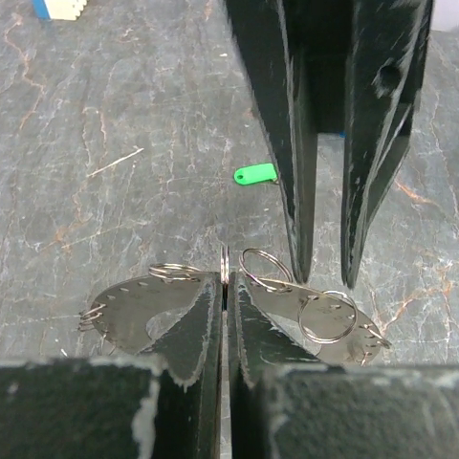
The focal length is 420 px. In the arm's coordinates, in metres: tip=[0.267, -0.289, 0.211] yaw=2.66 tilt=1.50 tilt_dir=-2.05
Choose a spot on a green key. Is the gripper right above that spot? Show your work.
Green key: at (259, 172)
Going straight down, the gripper lands at: (235, 408)
Offset right in the picture: about 0.029 m
Offset up in the picture: about 0.233 m
Picture right, in the arm's axes = (cos(yaw), sin(yaw)) = (cos(2.66), sin(2.66)) = (-0.886, 0.463)
Picture up, in the arm's axes = (-sin(yaw), cos(yaw)) = (-0.463, -0.886)
Move = offset right * picture right + offset up * picture up = 0.029 * (-0.886, 0.463) + 0.233 * (-0.463, -0.886) = (-0.134, -0.193) m
Goal = tip + move = (0.267, -0.289) + (-0.134, -0.193) = (0.133, -0.482) m
Distance to move = sqrt((-0.134)^2 + (-0.193)^2) = 0.235 m
Lined up (within 0.02 m)? 0.235 >= 0.02, so no
